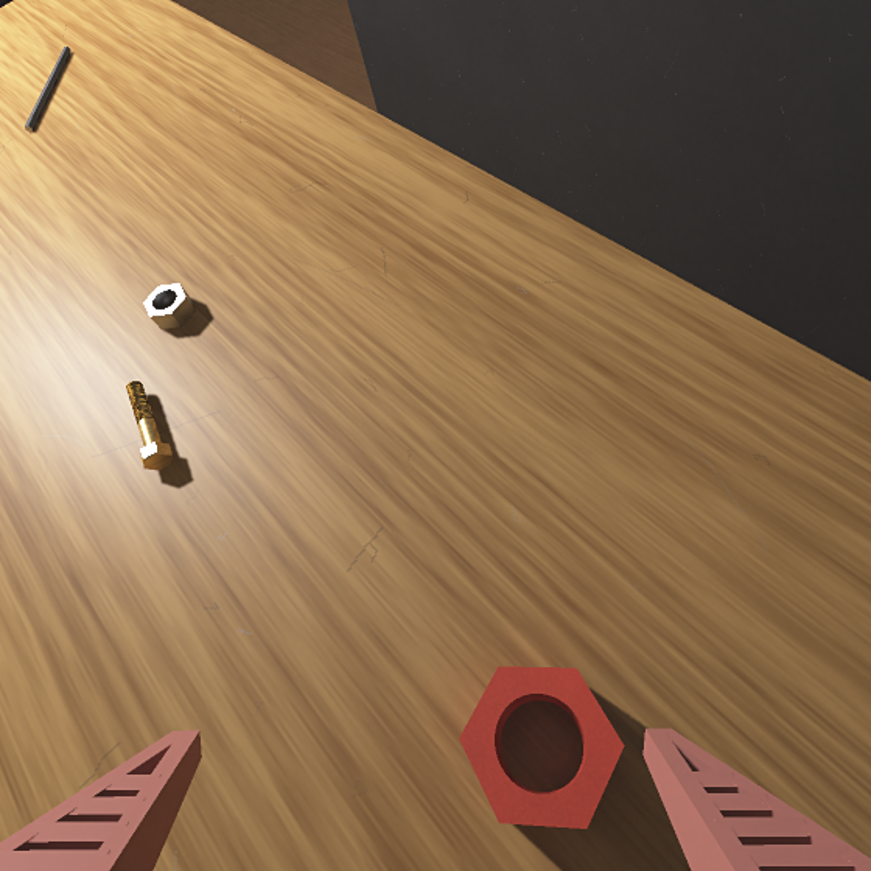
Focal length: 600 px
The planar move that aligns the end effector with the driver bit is twenty-two centimetres to the left and twenty-one centimetres up.
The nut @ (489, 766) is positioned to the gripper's right.
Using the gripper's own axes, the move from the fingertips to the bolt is ten centimetres to the left, four centimetres up and eleven centimetres forward.
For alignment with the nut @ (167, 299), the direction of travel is left.
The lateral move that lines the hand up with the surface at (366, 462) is two centimetres to the left.
